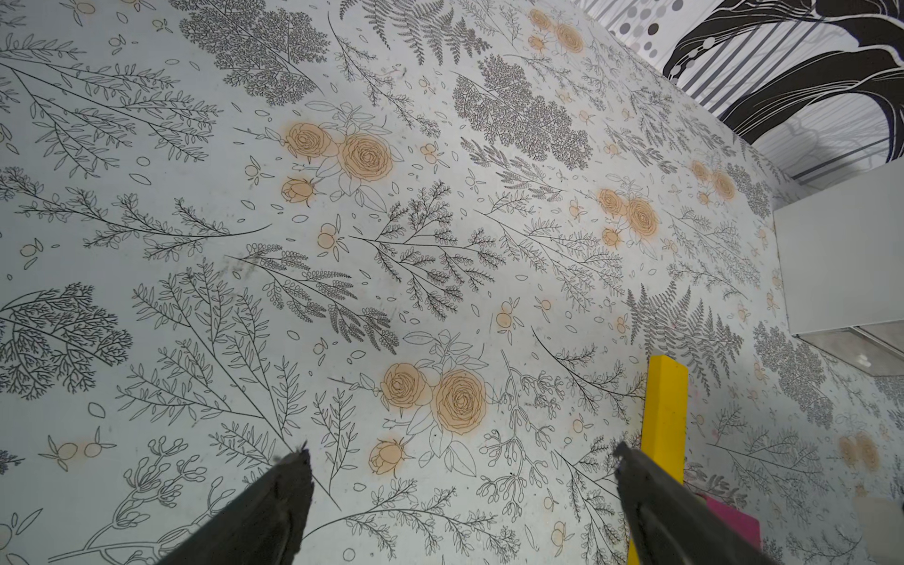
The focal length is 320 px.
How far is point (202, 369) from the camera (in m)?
0.173
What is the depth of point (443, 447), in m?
0.204
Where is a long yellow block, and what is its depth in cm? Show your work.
Pixel: (664, 432)
Edge pixels: (644, 417), (686, 420)
Size in pixels = sqrt((686 - 644)^2 + (420 - 417)^2) = 42 px
Real size: about 3.4 cm
Depth = focal length * real size / size in pixels = 320 * 3.4 / 42 = 25.9 cm
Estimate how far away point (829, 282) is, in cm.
35.3
